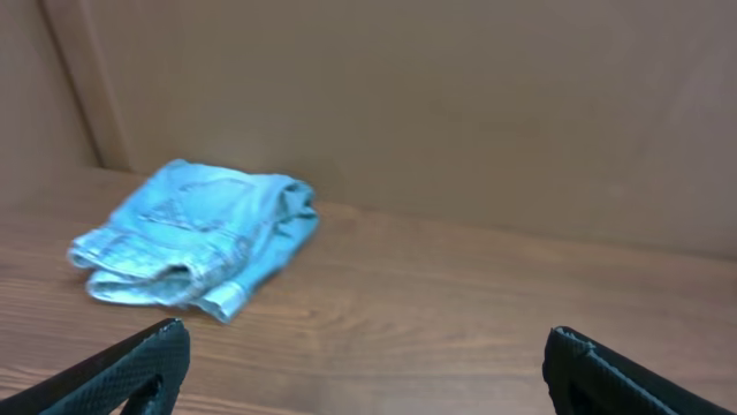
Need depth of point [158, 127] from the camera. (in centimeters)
60.9 cm
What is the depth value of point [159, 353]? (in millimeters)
83 mm
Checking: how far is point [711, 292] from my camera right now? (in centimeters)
57.0 cm
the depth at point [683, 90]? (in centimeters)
50.2 cm
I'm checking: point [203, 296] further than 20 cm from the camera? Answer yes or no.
yes
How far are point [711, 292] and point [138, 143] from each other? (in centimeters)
95.1 cm
